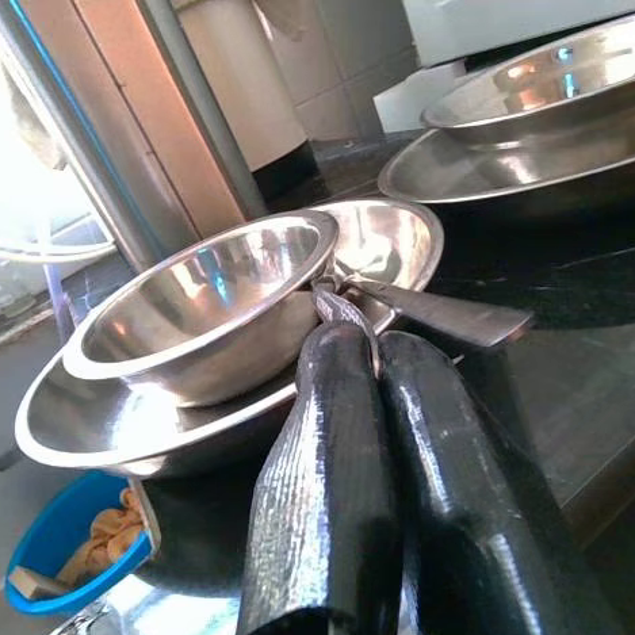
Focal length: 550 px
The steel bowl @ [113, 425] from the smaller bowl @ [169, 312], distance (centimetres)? 5.5 cm
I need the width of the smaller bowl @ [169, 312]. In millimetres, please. 87 mm
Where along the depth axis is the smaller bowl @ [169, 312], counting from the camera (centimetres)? 24.8 cm
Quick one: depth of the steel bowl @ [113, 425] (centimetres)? 23.0 cm
